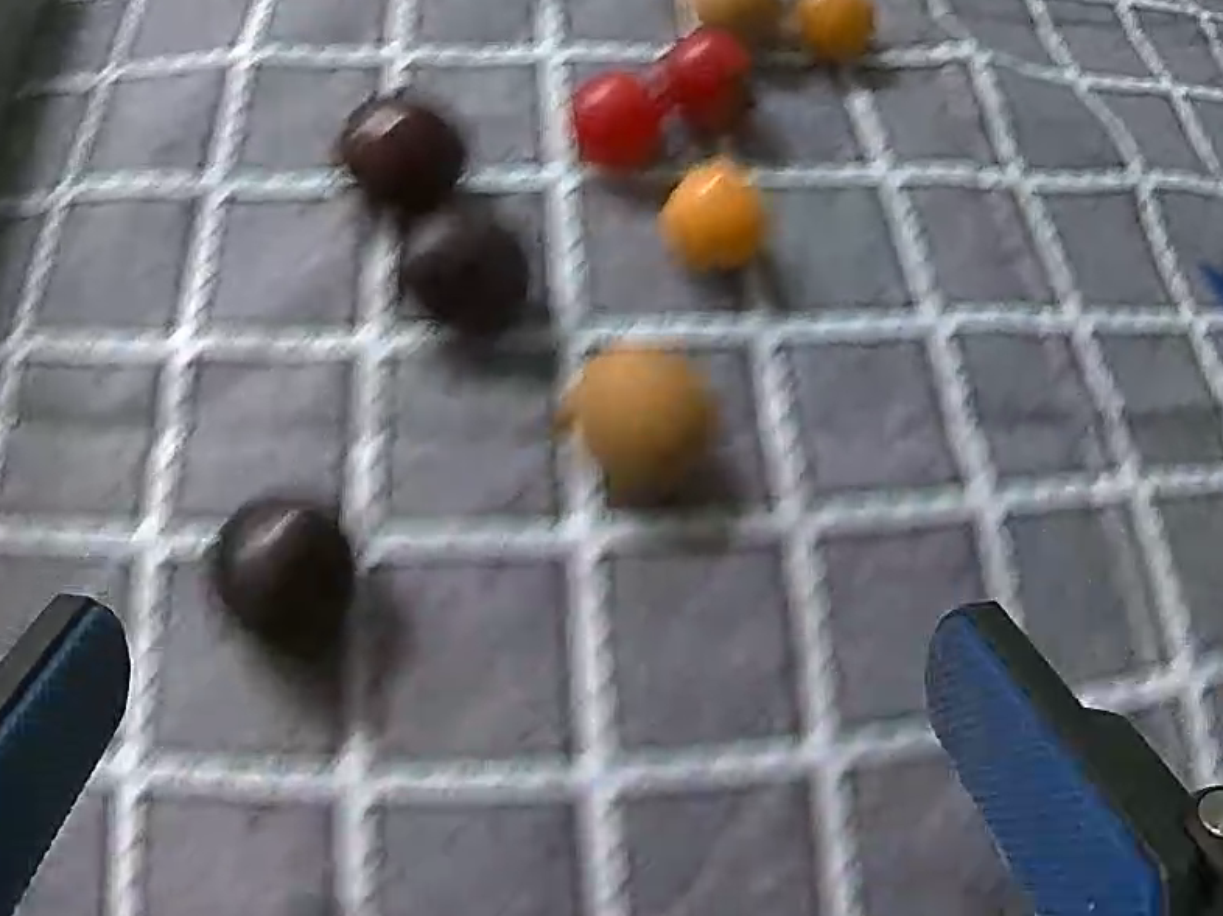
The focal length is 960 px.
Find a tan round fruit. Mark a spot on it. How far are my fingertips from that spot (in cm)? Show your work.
Where the fingertips would meet: at (520, 579), depth ≈ 13.1 cm
Tan round fruit: at (637, 406), depth ≈ 15.9 cm
Forward = object depth − fingertip depth = 15.9 − 13.1 = 2.8 cm
Right of the fingertips ≈ 1.9 cm
Down from the fingertips ≈ -2.2 cm
Straight-line distance = √(forward² + right² + down²) = √(2.8² + 1.9² + (-2.2)²) = 4.0 cm
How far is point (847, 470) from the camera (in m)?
0.175
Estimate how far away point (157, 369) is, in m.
0.185
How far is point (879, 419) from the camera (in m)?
0.181
